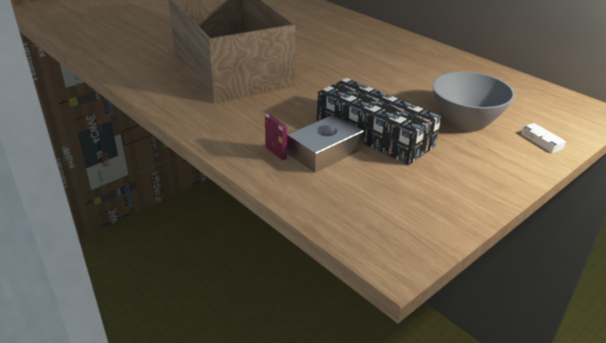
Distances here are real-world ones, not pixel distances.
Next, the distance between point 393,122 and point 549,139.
about 28.4 cm
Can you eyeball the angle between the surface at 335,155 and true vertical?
about 0 degrees
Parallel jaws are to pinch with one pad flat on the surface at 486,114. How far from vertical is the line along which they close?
about 67 degrees
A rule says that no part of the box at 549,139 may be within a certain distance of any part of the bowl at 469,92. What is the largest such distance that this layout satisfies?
about 4.4 cm
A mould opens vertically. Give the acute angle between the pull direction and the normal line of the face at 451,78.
about 72 degrees
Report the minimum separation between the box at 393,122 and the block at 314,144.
about 0.8 cm
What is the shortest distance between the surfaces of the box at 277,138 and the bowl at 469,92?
about 28.6 cm
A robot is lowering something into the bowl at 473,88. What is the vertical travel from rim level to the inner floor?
about 6.1 cm
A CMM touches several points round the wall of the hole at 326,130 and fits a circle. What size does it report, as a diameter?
about 3.6 cm
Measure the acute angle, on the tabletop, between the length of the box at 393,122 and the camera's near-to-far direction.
about 47 degrees
